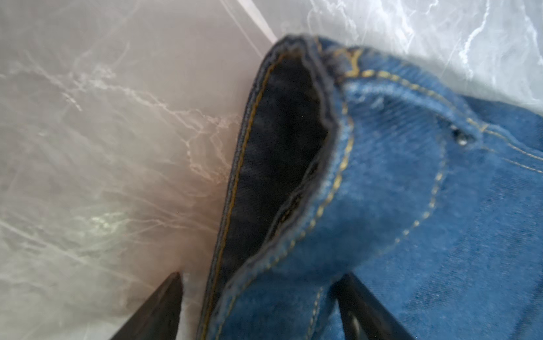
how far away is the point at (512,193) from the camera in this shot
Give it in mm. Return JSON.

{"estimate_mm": 138}

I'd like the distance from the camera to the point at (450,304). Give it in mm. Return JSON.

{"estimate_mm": 138}

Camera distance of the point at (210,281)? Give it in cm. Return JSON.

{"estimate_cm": 9.5}

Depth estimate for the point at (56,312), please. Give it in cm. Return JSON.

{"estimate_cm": 8.5}

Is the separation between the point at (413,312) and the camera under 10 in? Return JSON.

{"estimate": true}

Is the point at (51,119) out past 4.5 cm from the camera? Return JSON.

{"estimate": true}

